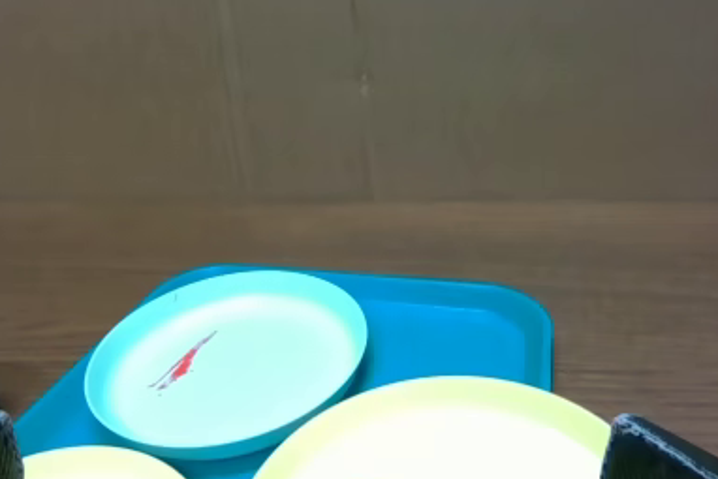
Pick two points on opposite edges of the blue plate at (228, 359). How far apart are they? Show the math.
True size ≈ 18.2 cm
Edge pixels: (87, 400), (366, 330)
Size in the image = √((366 - 87)² + (400 - 330)²) = 288 px
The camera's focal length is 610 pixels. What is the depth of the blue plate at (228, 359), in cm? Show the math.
Depth = focal length · true size / size in the image = 610 · 18.2 / 288 = 38.5 cm
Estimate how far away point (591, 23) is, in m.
0.514
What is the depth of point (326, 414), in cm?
32.9
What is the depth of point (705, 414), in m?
0.323
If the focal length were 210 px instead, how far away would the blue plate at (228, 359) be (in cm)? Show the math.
Depth = focal length · true size / size in the image = 210 · 18.2 / 288 = 13.3 cm
